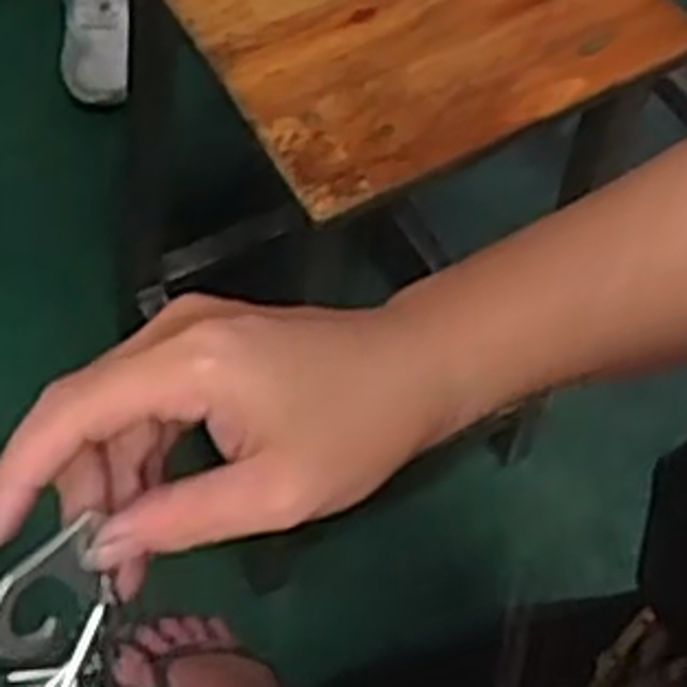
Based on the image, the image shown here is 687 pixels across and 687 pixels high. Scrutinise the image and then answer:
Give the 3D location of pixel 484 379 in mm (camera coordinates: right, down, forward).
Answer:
(42, 10, 413)

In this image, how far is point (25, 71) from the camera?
5.388 feet

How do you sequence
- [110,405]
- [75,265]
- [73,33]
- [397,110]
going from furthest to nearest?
[73,33], [75,265], [397,110], [110,405]

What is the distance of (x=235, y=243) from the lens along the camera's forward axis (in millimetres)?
1419

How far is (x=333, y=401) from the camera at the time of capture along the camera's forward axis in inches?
15.00

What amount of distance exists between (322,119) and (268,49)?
0.071m

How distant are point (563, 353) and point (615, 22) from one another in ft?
1.801

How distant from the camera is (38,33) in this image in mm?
1672

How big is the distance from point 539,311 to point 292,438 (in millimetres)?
93

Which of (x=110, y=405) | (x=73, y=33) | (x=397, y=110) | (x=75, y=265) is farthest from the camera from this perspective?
(x=73, y=33)

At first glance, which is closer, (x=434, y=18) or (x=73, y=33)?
(x=434, y=18)

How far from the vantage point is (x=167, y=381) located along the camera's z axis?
365mm

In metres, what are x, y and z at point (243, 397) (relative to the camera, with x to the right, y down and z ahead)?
(-0.026, 0.014, 0.369)

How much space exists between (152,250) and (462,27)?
65.7 centimetres

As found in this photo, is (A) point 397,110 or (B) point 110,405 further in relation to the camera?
(A) point 397,110

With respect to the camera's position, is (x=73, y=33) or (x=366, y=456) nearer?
(x=366, y=456)

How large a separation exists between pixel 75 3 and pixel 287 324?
1.388 meters

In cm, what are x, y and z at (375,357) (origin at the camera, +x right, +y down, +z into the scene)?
(0.9, 0.4, 39.6)

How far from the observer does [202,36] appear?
873mm

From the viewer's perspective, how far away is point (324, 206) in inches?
32.29

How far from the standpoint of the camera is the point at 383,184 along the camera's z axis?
824mm

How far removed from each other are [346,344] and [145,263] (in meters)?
1.088

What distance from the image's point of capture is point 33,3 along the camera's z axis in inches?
68.20
